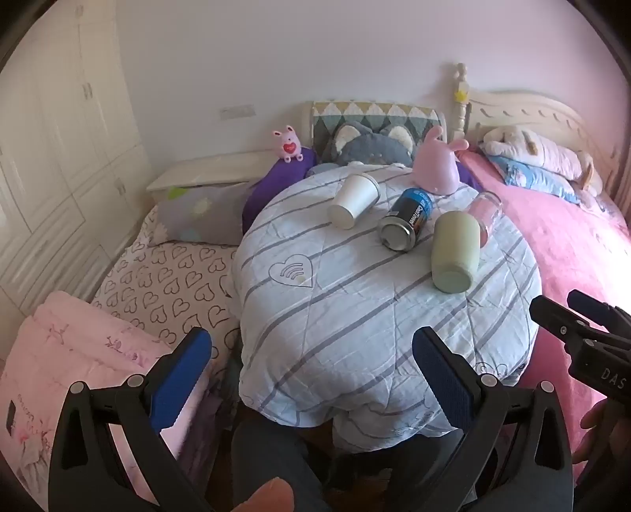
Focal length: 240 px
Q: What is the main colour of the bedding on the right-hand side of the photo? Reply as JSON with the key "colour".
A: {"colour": "pink"}
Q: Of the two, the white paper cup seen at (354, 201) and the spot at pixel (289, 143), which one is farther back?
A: the spot at pixel (289, 143)
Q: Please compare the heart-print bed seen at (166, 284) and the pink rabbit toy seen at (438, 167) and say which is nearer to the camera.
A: the pink rabbit toy
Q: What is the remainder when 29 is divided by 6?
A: Five
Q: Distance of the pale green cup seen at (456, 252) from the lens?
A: roughly 26.6 cm
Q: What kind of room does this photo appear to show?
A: A bedroom
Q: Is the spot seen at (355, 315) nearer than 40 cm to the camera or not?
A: yes
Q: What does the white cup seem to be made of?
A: Paper
